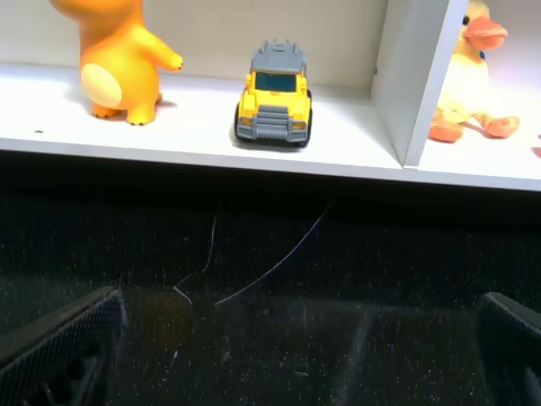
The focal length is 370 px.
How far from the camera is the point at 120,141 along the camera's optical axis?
304mm

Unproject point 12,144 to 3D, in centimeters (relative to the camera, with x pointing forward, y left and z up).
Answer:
(30.3, 21.2, 4.8)

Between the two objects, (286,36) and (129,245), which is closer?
(129,245)

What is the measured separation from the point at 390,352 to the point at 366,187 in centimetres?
22.1

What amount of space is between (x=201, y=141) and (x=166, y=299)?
132 millimetres

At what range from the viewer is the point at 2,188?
0.398 meters

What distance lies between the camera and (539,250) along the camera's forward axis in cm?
35.7

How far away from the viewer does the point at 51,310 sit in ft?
0.895

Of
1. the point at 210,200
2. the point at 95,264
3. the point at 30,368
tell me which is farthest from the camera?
the point at 210,200

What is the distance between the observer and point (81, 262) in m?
0.316

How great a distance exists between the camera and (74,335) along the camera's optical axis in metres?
0.082

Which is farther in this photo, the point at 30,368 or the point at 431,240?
the point at 431,240

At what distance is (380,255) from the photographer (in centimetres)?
34.1

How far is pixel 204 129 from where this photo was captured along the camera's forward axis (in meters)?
0.332

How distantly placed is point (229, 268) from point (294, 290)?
6.0cm

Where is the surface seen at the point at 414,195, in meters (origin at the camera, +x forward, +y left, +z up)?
(0.429, -0.170, 0.009)

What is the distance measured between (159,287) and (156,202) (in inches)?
4.75

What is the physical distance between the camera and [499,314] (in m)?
0.084

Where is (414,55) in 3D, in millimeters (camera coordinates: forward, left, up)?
(286, -114, 117)

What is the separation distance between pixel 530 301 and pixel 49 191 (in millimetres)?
479

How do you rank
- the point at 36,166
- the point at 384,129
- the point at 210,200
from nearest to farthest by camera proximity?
1. the point at 384,129
2. the point at 210,200
3. the point at 36,166

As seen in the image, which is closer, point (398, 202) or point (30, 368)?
point (30, 368)

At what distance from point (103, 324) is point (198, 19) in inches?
15.94
